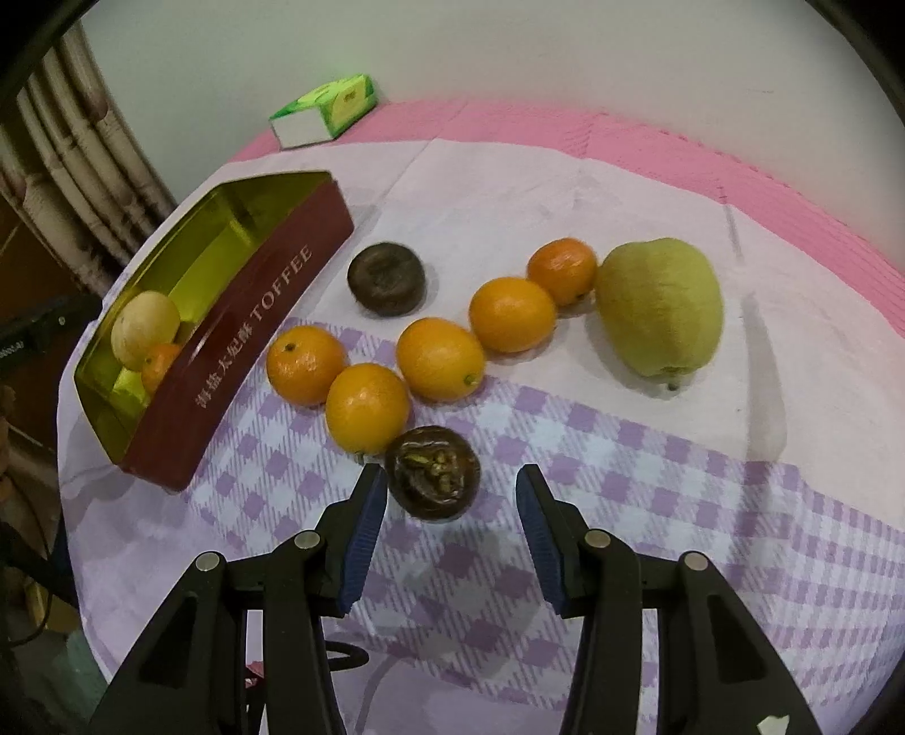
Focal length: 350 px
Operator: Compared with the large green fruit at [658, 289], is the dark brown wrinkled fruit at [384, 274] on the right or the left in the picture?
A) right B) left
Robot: B
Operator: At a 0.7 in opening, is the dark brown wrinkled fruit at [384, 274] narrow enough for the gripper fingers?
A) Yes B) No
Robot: B
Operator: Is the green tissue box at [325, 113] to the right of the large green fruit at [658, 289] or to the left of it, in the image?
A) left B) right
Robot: A
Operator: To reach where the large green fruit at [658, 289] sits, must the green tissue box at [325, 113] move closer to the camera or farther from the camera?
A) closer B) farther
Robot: A
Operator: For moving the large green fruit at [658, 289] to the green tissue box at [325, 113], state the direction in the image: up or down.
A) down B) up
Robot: B
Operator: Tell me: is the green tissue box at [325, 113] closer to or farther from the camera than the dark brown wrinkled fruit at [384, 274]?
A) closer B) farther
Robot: B
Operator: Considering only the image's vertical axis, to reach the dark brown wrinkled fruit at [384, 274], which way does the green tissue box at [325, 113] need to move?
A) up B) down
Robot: B
